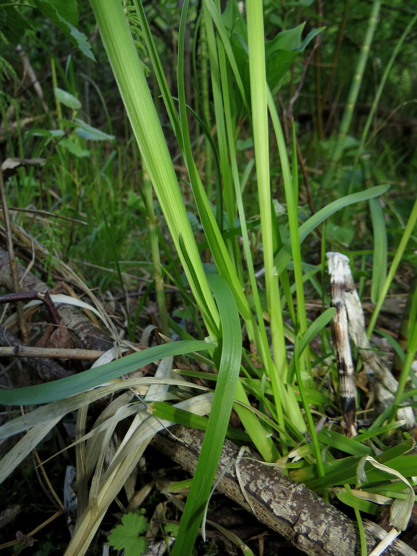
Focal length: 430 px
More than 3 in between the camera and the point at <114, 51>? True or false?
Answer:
true
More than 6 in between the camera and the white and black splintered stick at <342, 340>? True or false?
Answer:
true
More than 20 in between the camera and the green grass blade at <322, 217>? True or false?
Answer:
false
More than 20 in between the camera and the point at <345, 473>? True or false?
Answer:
false
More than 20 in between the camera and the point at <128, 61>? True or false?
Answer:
false
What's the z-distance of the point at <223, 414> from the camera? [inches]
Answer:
8.7
